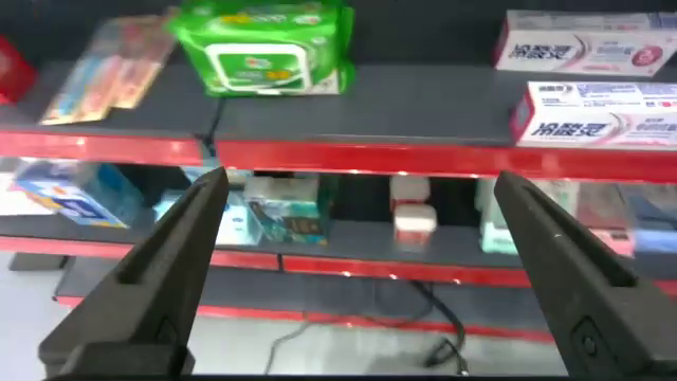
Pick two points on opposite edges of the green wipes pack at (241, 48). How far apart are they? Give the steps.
Physical size ≈ 18.7 cm
Endpoints: (184, 48), (346, 48)
Size in the image = 346 − 184 = 162 px
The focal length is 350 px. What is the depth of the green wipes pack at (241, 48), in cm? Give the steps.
Depth = focal length × physical size ÷ size in the image = 350 × 18.7 ÷ 162 = 40.4 cm
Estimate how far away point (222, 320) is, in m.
1.149
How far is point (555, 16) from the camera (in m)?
0.416
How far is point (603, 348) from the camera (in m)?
0.073
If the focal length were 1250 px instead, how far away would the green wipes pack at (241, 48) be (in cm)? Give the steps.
Depth = focal length × physical size ÷ size in the image = 1250 × 18.7 ÷ 162 = 144.3 cm
